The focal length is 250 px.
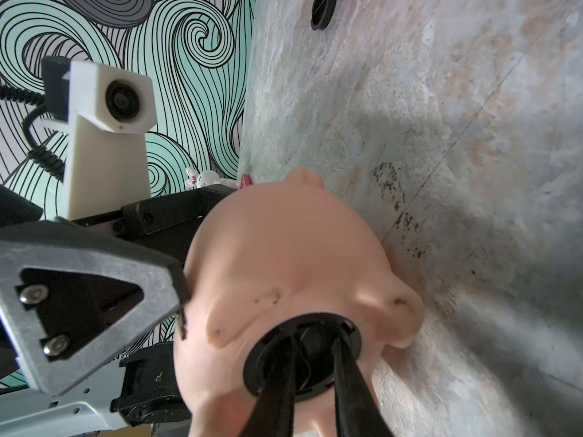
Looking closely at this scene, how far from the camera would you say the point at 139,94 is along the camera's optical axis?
0.512 ft

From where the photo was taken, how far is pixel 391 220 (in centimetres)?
12.8

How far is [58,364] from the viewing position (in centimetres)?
10.3

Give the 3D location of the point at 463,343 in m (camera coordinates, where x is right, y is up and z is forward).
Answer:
(0.068, -0.046, 0.092)

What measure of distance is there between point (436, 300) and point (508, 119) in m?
0.071

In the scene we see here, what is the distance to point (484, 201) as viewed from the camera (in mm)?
88

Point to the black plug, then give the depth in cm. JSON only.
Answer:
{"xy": [261, 363], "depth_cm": 8.8}

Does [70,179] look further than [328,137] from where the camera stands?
No

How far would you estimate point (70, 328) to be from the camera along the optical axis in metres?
0.108

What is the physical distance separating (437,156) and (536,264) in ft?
0.176

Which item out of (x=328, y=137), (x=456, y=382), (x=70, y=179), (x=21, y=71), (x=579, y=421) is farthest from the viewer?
(x=21, y=71)

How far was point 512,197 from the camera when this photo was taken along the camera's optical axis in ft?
0.264

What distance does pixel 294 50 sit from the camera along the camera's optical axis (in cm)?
27.7

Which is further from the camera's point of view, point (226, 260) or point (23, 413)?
point (23, 413)

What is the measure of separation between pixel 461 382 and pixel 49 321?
163 mm

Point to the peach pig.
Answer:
(274, 258)

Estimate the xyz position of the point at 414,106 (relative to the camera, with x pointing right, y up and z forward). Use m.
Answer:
(0.063, 0.053, 0.120)

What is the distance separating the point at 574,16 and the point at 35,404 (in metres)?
0.502

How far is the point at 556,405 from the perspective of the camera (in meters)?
0.067
